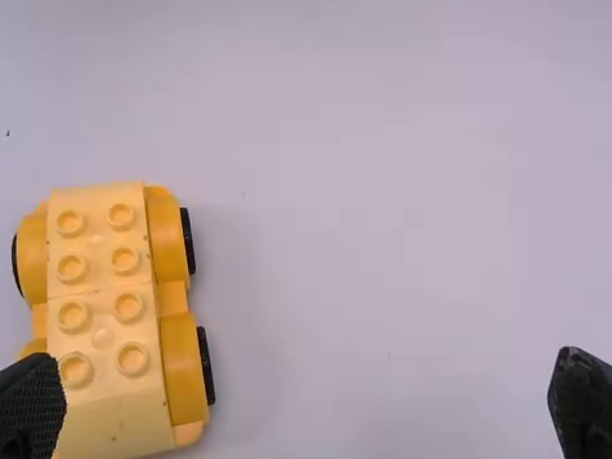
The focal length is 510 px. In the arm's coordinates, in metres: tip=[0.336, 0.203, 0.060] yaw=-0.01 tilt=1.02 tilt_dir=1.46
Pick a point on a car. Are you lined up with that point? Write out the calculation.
Car: pixel (106, 324)
Going straight down, the gripper lands at: (264, 440)
Gap right in the image ≈ -0.051 m
Gap up in the image ≈ 0.026 m
Image right, in the arm's axes = (cos(yaw), sin(yaw)) = (cos(-0.01), sin(-0.01)) = (1.000, -0.010)
Image up, in the arm's axes = (-sin(yaw), cos(yaw)) = (0.010, 1.000)
Move = gap right × image right + gap up × image up = -0.051 × (1.000, -0.010) + 0.026 × (0.010, 1.000) = (-0.051, 0.027) m
Goal = tip + move = (0.336, 0.203) + (-0.051, 0.027) = (0.285, 0.230) m
Distance to move = √((-0.051)² + 0.027²) = 0.058 m
Lined up (within 0.02 m)? 0.058 ≥ 0.02, so no
